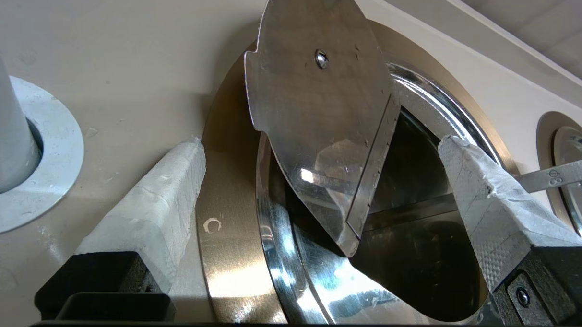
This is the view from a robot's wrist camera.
Query: depth from camera for the spot at pixel (570,195)
Report lengths in millimeters.
Result: 324
Query: camera distance: the spot at pixel (333,216) less than the spot at pixel (121,208)?
Result: no
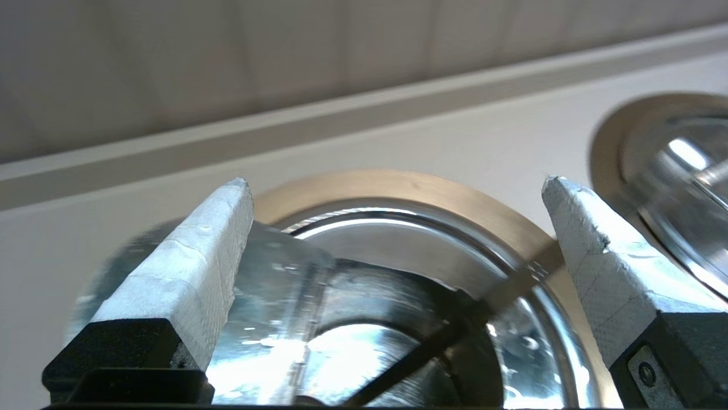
Query: depth from camera for the spot at pixel (645,140)
Report lengths in millimeters.
Result: 330
Query: camera distance: the spot at pixel (518,150) less than the spot at pixel (34,47)?
Result: no
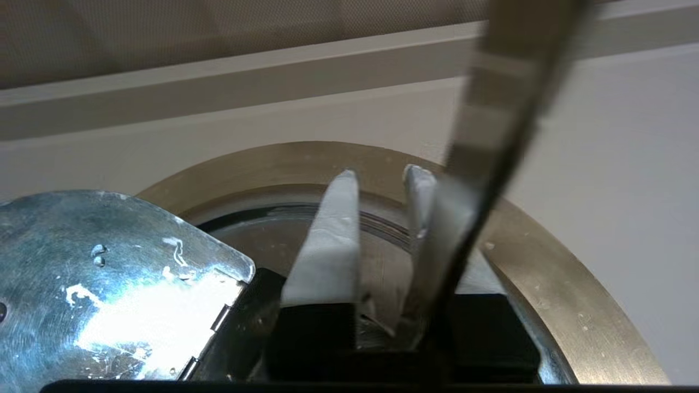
Query: depth from camera for the spot at pixel (158,52)
Report lengths in millimeters.
Result: 217
Query: camera distance: the spot at pixel (120,303) less than the spot at pixel (207,101)?
Result: yes
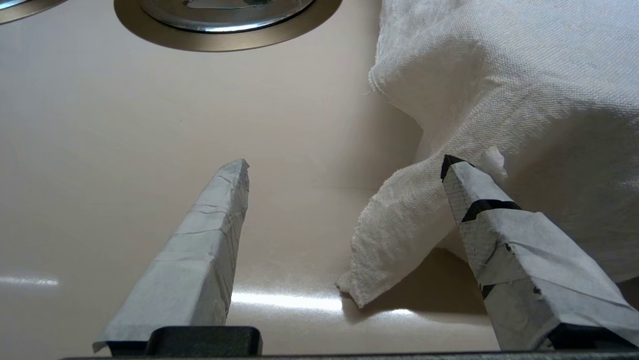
Query: depth from camera for the spot at pixel (347,290)
Report lengths in millimeters.
Result: 217
